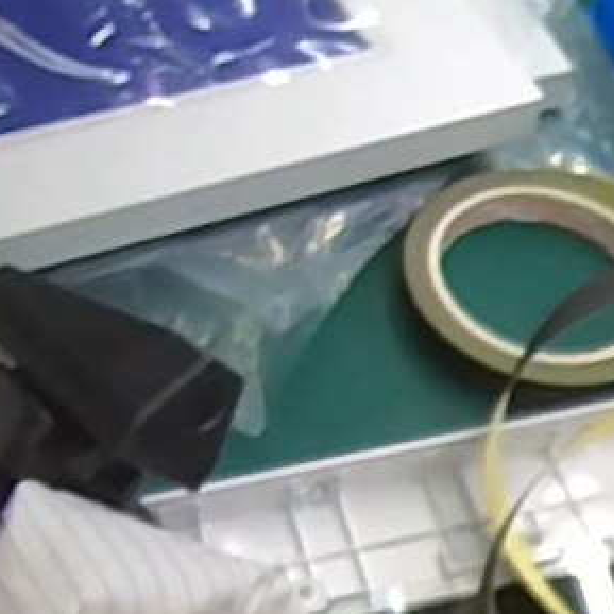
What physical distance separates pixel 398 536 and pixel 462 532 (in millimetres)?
19

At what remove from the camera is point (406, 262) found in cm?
41.9

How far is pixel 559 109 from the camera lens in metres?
0.50

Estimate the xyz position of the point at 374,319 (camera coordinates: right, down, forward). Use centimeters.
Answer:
(2.4, 0.4, 42.0)

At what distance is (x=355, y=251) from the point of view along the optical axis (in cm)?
41.8

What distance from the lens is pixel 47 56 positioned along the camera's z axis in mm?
467

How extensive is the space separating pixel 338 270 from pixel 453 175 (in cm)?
7.0

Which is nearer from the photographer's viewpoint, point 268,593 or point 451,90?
point 268,593

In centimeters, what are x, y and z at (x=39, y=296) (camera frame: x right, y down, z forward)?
(-6.5, -0.3, 28.2)

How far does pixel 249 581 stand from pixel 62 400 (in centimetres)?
5.9

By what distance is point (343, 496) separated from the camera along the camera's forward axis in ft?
1.19

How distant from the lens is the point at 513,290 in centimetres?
44.8

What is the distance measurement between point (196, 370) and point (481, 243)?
0.22 meters

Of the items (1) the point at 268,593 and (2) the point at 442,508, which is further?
(2) the point at 442,508

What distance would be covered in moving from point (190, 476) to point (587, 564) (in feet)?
0.48

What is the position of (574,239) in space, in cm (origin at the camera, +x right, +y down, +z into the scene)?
(10.1, -2.6, 45.6)

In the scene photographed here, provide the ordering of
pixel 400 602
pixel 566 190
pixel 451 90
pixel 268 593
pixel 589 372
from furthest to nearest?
pixel 451 90 → pixel 566 190 → pixel 589 372 → pixel 400 602 → pixel 268 593

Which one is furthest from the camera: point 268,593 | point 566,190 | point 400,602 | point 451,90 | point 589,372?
point 451,90

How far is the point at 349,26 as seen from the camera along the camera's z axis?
471 mm

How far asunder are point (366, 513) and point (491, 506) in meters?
0.04

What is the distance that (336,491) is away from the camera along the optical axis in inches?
14.23

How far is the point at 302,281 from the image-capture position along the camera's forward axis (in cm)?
40.6

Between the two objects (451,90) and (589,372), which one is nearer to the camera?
(589,372)
